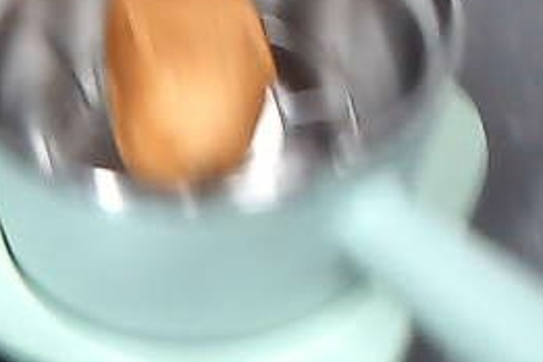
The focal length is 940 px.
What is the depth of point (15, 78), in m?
0.322
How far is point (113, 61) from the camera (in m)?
0.302
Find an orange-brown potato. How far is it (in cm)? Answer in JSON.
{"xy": [190, 71], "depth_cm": 28.0}
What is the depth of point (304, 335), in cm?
32.0
